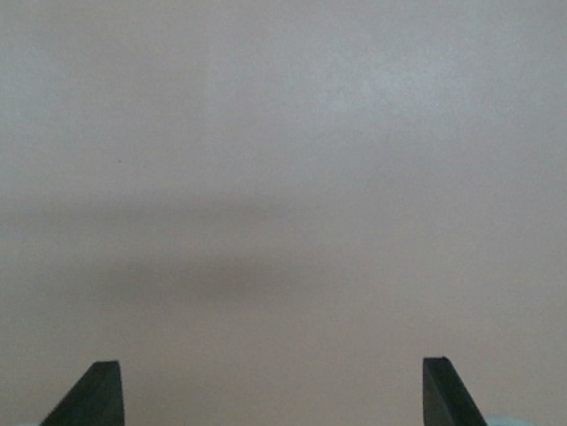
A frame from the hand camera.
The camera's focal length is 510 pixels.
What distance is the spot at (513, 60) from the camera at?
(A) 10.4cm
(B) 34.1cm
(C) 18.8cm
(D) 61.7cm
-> D
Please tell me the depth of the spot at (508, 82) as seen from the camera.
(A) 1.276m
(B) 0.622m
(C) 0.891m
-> B
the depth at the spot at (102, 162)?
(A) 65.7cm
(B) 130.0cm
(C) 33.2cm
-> A
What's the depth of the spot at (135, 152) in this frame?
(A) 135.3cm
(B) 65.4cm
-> B
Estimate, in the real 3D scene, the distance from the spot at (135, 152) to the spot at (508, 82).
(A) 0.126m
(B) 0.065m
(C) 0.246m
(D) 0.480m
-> D
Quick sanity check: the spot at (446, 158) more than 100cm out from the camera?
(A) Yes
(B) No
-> B
